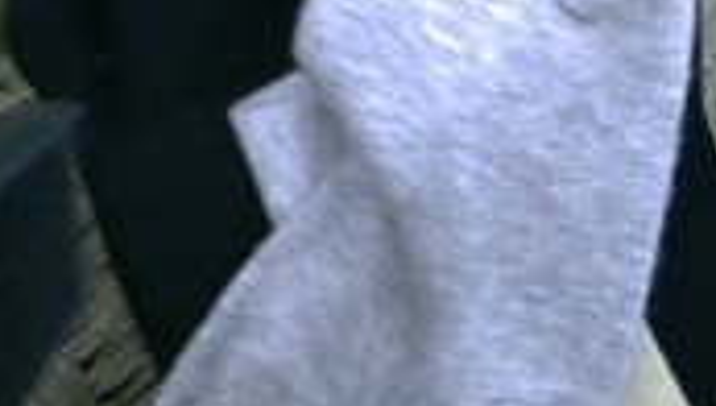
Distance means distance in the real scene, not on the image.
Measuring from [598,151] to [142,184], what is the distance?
3.45 inches

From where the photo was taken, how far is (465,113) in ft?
0.521

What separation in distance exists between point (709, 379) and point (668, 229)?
0.106 feet

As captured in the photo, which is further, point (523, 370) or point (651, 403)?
point (651, 403)

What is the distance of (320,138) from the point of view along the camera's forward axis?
17.3 cm

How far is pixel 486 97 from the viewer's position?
160 mm

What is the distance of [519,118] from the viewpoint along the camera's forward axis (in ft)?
0.527

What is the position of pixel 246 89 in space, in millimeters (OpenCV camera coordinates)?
(-23, -24, 184)

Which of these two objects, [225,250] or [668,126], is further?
[225,250]

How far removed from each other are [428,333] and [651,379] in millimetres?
56

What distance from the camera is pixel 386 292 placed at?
171 millimetres

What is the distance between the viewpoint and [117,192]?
179 mm

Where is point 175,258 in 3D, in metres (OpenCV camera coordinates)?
(-0.036, 0.011, 0.178)

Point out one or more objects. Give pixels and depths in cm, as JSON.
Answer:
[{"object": "black sock", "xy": [138, 72], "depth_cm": 18.3}, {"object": "grey sock", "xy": [473, 171], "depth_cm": 15.8}]

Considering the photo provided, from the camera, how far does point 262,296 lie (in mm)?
174

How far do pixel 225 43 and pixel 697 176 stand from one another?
10.8cm

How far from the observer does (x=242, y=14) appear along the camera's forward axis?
0.191m
